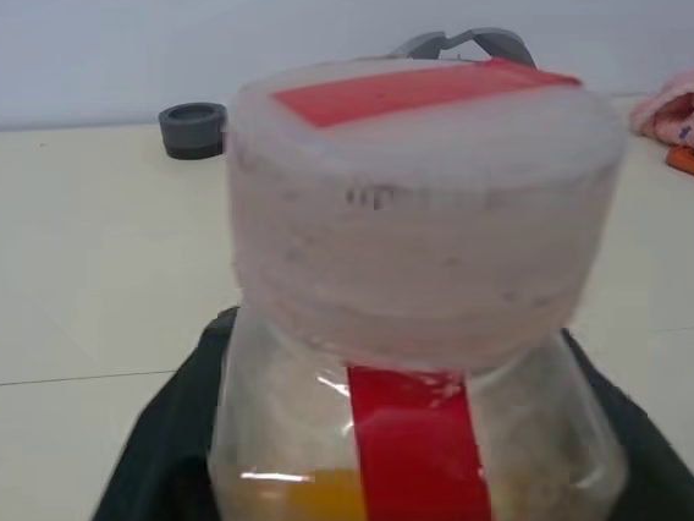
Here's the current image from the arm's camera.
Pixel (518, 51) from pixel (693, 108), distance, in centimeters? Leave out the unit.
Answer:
16.8
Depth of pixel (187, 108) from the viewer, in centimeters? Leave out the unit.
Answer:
48.8
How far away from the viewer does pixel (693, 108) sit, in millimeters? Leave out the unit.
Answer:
450
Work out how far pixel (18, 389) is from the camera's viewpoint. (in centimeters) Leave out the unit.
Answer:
23.2
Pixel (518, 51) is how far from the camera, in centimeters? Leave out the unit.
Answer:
45.2
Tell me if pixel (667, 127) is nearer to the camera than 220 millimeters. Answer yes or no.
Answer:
no
